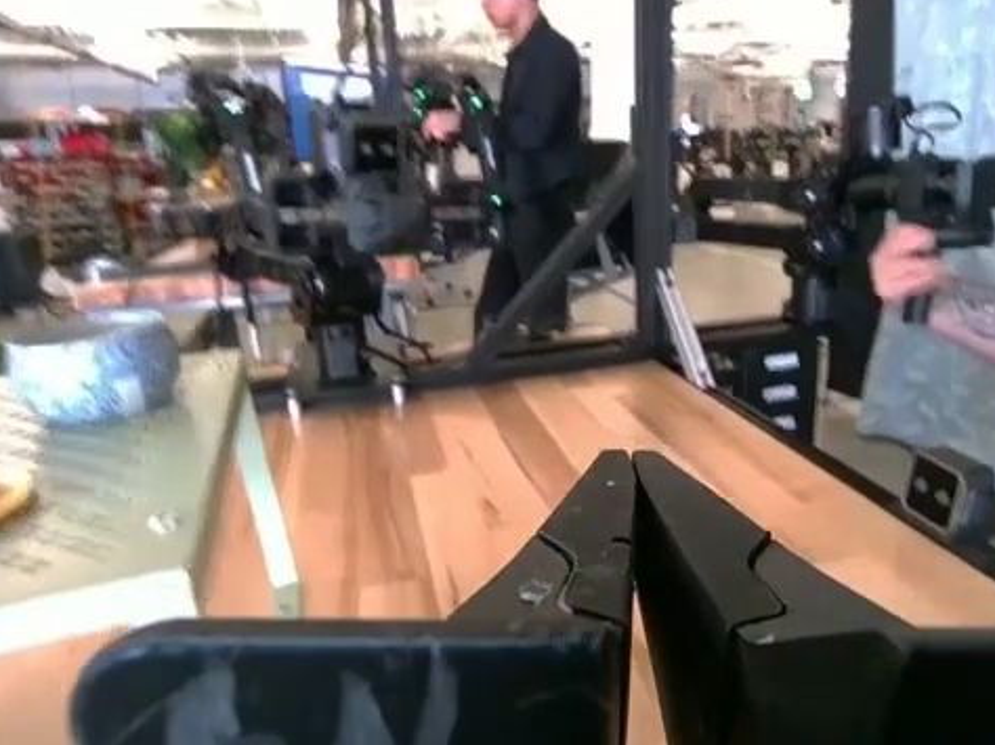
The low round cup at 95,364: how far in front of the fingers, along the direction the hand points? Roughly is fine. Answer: 16 centimeters
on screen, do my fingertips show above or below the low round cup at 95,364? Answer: Below
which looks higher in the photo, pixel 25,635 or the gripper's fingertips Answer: The gripper's fingertips
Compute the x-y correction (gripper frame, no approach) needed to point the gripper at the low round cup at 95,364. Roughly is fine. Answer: Left by 20 centimeters, down by 3 centimeters
